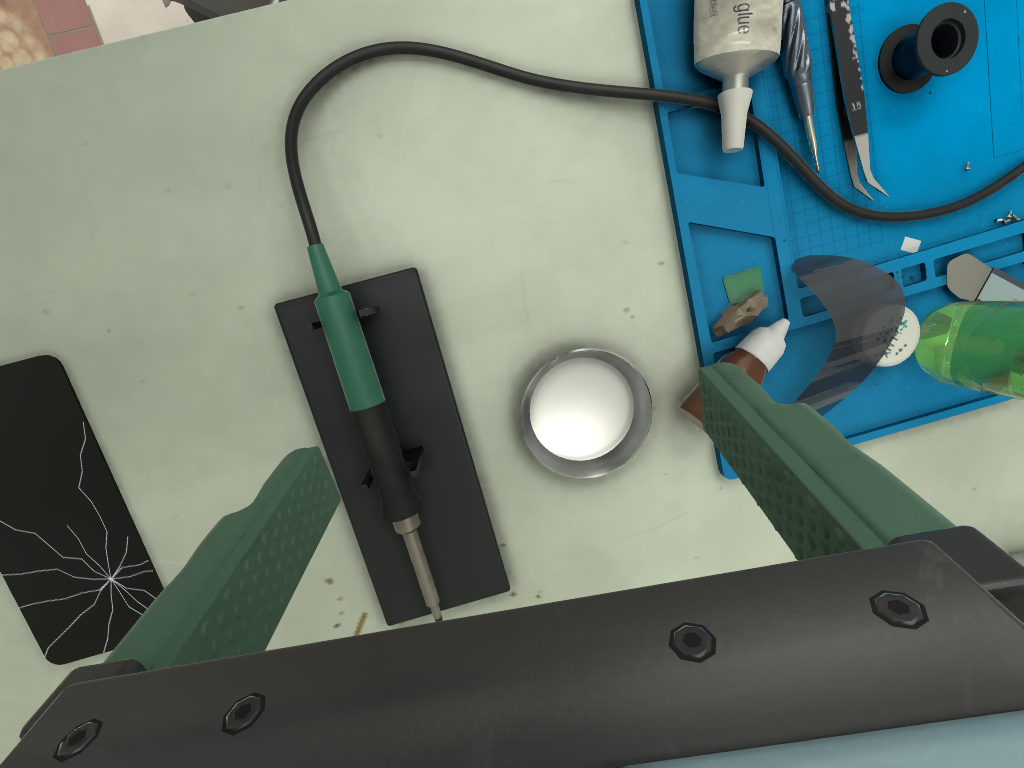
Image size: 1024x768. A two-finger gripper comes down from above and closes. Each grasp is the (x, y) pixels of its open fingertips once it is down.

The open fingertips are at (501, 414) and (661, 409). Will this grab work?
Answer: Yes

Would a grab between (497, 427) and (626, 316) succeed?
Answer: No

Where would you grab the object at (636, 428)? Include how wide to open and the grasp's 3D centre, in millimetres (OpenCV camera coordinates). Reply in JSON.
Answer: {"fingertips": [[521, 465], [645, 352]], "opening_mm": 90, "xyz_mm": [38, 14, 278]}

